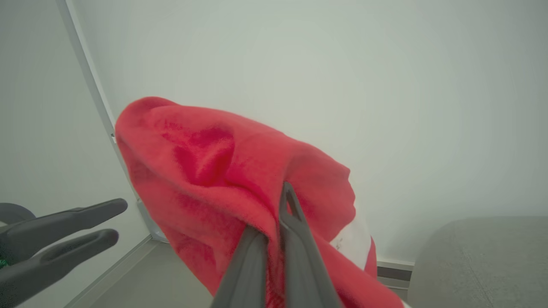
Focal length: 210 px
Q: Find the depth of the spot at (61, 193).
A: 60 cm B: 118 cm C: 31 cm D: 16 cm
A: A: 60 cm
Q: What's the range from the camera to the spot at (174, 29)?
A: 54 cm B: 106 cm C: 75 cm
A: A: 54 cm
Q: Measure the straight-line distance from the spot at (428, 254) to the spot at (456, 87).
A: 34 cm B: 17 cm
A: A: 34 cm
